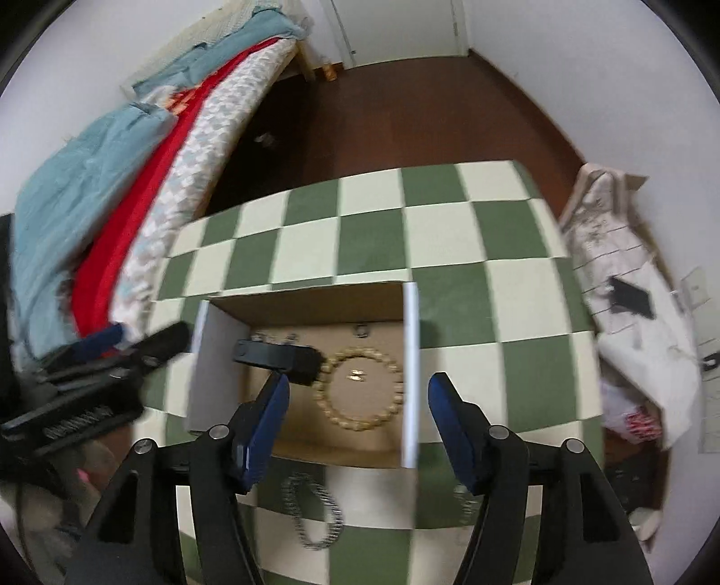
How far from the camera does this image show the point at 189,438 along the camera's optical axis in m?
0.248

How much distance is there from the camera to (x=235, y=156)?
1261 millimetres

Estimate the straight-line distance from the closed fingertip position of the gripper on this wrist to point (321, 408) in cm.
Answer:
11.9

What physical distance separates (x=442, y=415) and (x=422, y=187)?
0.896 ft

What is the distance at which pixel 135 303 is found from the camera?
0.361 m

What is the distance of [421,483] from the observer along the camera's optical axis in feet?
0.609

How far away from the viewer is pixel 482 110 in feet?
3.196

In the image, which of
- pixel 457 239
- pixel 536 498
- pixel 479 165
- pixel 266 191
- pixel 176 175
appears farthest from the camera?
pixel 266 191

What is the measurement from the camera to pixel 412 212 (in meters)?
0.285

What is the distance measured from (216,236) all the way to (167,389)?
22.4 centimetres

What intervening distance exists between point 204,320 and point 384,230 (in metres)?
0.198

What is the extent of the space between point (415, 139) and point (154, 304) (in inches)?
42.20

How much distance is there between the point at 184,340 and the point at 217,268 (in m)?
0.221

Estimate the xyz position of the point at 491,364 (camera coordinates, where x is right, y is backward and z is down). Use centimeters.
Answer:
(11.0, -20.9, 4.8)

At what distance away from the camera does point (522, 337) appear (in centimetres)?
20.9

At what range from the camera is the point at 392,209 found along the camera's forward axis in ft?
0.962

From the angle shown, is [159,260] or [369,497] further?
[159,260]

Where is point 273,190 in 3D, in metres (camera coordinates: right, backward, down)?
(-0.348, -1.039, -0.477)

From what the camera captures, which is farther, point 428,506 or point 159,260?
point 159,260

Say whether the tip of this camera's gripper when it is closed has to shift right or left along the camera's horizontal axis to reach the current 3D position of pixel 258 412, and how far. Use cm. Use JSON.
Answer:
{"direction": "left", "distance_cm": 3.5}

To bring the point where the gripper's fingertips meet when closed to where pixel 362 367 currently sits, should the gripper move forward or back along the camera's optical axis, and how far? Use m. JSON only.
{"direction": "forward", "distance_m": 0.105}

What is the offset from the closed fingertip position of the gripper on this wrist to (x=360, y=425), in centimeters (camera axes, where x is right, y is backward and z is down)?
(0.1, -8.4, 6.2)

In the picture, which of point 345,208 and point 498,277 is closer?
point 498,277

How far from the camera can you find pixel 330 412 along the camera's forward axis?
0.222 meters

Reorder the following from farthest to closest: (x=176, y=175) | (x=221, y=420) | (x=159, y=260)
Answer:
1. (x=176, y=175)
2. (x=159, y=260)
3. (x=221, y=420)

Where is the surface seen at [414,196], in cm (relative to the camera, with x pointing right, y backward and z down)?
(6.4, -29.3, -12.3)

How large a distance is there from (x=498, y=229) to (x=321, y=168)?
948 millimetres
